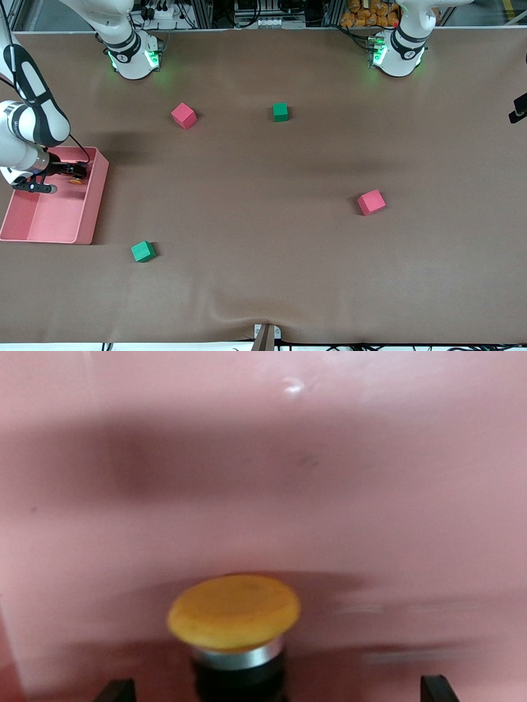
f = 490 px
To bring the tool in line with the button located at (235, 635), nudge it left.
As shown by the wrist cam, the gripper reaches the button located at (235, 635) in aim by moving up.
